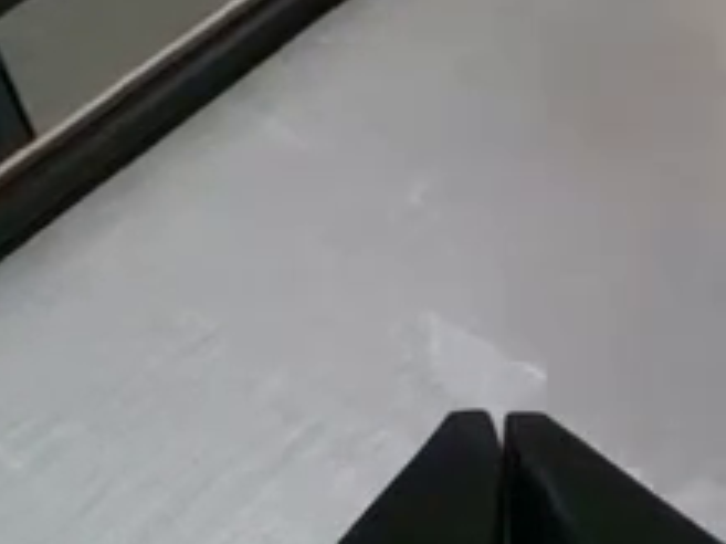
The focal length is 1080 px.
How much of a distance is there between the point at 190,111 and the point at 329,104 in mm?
60

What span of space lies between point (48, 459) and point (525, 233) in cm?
18.8

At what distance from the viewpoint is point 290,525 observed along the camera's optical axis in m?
0.34

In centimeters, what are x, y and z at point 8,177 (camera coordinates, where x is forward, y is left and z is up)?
(42.8, 14.0, 3.7)

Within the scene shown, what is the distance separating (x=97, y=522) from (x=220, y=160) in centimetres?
16.2

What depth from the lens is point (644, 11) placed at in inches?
18.74

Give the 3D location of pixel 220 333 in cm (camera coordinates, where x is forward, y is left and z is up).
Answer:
(38.7, 5.1, -2.2)

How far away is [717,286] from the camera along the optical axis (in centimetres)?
37.8

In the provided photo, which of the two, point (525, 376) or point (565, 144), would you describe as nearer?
point (525, 376)

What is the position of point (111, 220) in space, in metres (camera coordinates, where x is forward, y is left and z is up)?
(0.427, 0.099, 0.020)

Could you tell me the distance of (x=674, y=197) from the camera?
406 mm

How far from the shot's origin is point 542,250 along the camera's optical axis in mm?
396

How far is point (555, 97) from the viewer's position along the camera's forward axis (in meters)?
0.45

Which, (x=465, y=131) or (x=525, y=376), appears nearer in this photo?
(x=525, y=376)

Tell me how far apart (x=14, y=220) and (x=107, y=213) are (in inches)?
1.38

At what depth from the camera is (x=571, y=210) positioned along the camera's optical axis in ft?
1.34

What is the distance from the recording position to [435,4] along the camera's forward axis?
493 mm

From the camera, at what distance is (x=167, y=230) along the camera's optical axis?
0.42 meters

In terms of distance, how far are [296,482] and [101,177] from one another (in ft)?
0.54

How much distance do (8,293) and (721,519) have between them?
266mm
